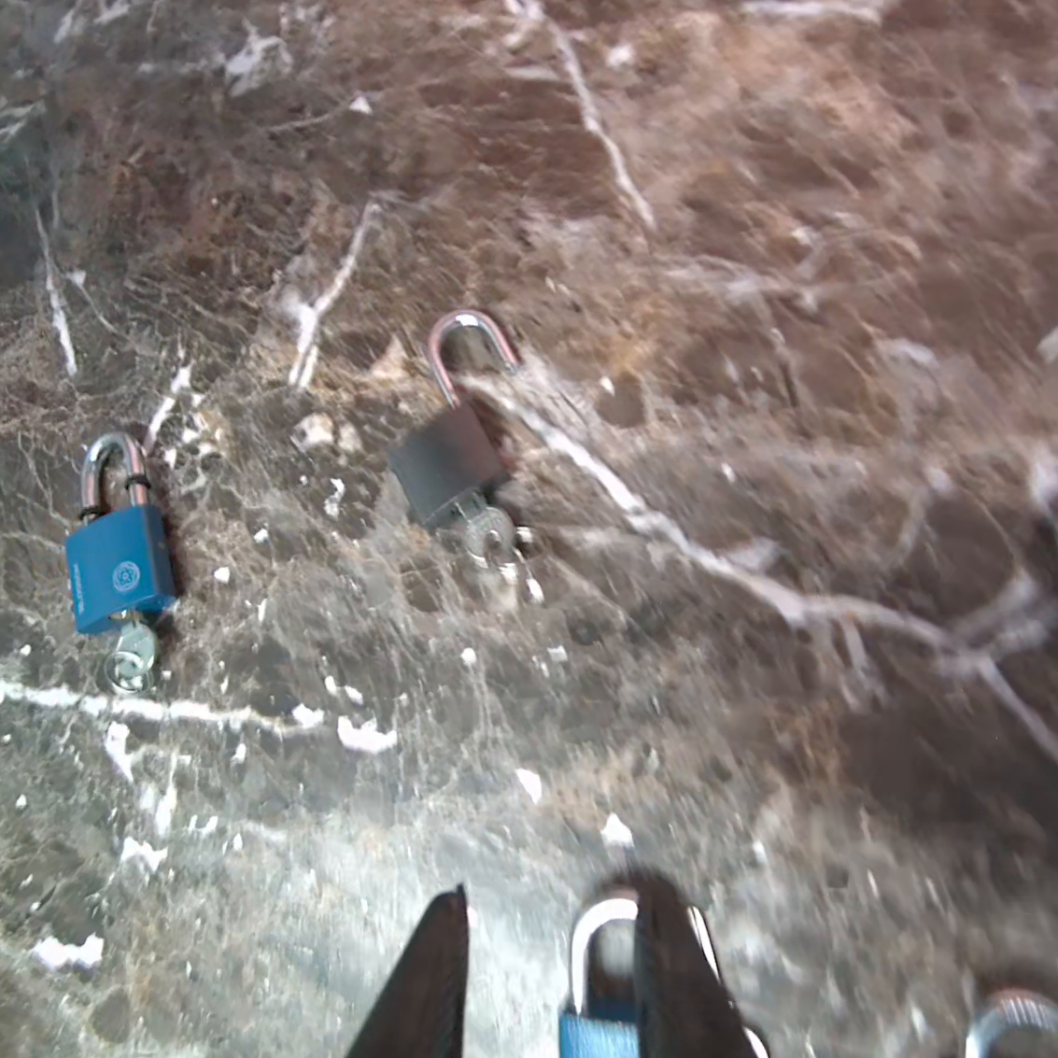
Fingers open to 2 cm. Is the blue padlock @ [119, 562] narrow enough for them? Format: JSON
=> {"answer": false}
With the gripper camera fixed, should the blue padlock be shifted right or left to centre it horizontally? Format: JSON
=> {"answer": "right"}
